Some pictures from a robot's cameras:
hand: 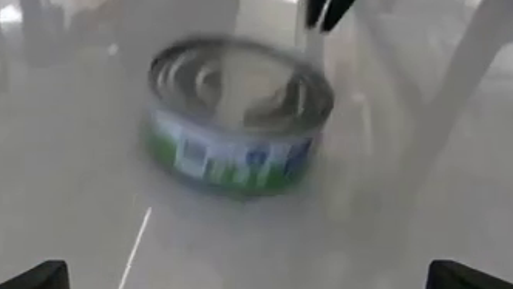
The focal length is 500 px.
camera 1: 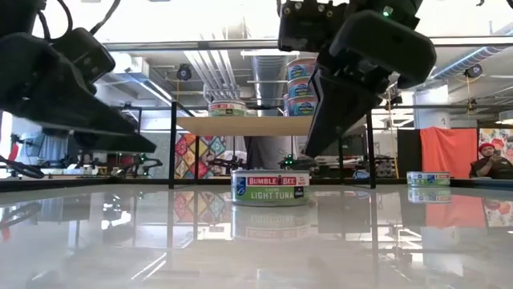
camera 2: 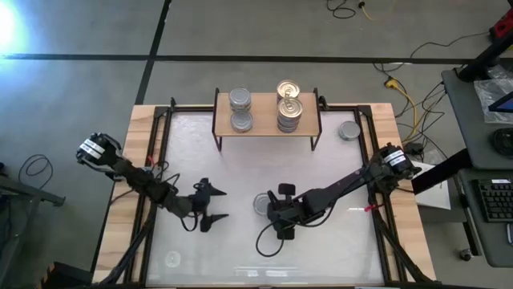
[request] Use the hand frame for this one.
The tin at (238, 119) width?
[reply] Approx. 3.0 in
